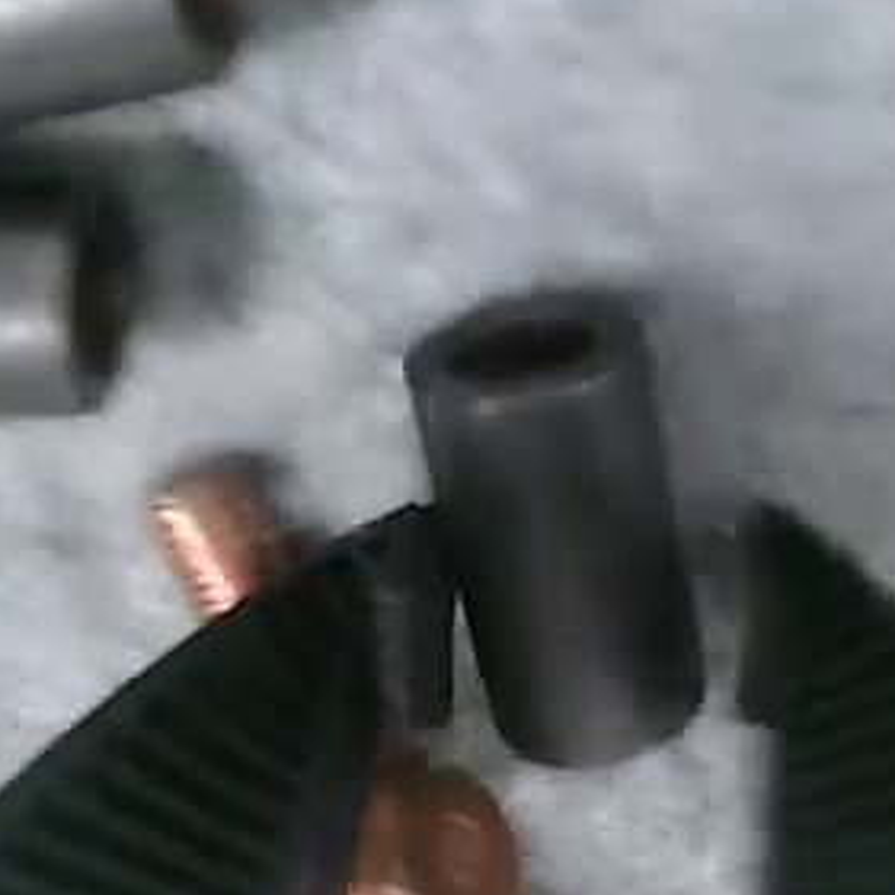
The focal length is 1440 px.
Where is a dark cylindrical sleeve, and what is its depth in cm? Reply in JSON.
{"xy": [535, 391], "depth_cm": 9.9}
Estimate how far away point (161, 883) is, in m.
0.087
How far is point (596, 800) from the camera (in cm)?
13.3
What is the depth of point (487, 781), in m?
0.132
